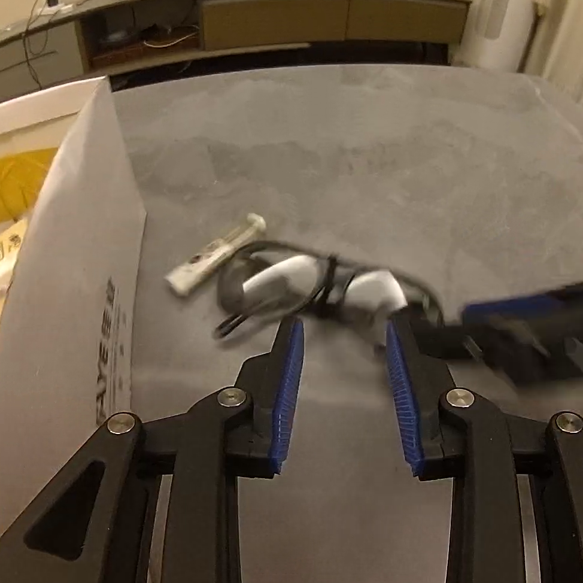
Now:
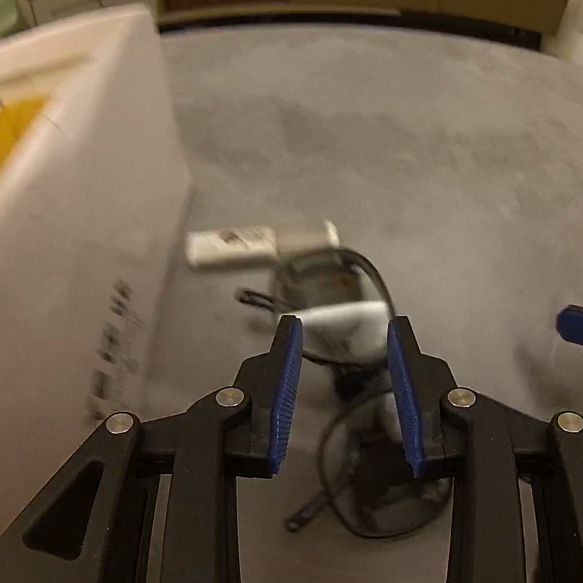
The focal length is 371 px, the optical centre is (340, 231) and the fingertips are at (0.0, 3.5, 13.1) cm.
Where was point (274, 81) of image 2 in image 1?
[201, 123]
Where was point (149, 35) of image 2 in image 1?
[107, 95]
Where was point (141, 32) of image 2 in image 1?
[103, 93]
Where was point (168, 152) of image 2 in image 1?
[128, 190]
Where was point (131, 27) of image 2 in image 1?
[96, 89]
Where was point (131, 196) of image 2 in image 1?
[109, 224]
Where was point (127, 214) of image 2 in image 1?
[107, 244]
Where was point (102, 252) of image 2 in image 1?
[92, 277]
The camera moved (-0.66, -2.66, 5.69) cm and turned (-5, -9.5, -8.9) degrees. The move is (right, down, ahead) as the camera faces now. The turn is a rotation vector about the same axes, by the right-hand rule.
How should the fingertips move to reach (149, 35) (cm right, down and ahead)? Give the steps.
In image 1: (107, 95)
Lens distortion: too large to triangulate
Depth ≈ 14.1 cm
Right of the camera ≈ -9.1 cm
Down from the camera ≈ -9.3 cm
Offset = (right, down, depth) − fingertips = (-9.1, -9.3, 14.1) − (0.0, 3.5, 13.1) = (-9.1, -12.8, 1.0) cm
Between the fingers? no
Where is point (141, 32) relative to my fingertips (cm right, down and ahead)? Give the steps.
In image 1: (103, 93)
Lens distortion: too large to triangulate
Depth ≈ 13.2 cm
Right of the camera ≈ -9.0 cm
Down from the camera ≈ -9.0 cm
Offset = (right, down, depth) − fingertips = (-9.0, -9.0, 13.2) − (0.0, 3.5, 13.1) = (-9.0, -12.5, 0.1) cm
Between the fingers? no
